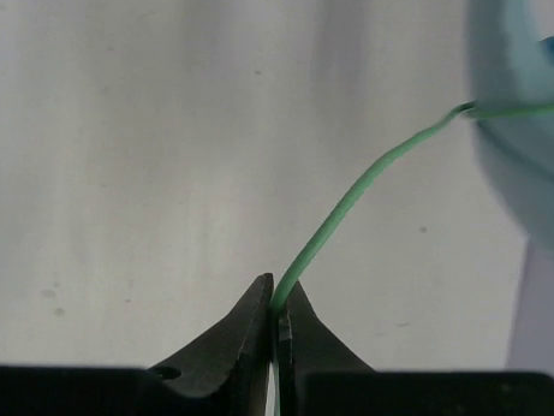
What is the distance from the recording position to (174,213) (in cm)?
37.7

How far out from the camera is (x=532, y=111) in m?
0.180

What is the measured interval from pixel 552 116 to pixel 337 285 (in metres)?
0.321

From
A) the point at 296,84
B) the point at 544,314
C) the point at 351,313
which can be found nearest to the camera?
the point at 296,84

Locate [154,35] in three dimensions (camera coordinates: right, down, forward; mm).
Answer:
(-89, -126, 353)

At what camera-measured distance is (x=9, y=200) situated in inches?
12.49

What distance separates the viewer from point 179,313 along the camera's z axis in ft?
1.276

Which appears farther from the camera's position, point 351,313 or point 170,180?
point 351,313

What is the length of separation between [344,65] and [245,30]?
0.341 feet

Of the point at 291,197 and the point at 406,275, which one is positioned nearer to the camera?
the point at 291,197

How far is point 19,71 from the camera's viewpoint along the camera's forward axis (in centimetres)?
31.3

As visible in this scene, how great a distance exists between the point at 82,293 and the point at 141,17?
0.672 feet

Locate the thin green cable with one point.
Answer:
(340, 207)

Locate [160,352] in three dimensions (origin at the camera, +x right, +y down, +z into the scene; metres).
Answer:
(-0.095, 0.119, 0.384)

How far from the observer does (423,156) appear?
51.4 centimetres

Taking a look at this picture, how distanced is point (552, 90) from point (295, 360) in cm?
15.9

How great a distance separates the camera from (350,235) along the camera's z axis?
47.4 centimetres

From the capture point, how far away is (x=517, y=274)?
2.104ft
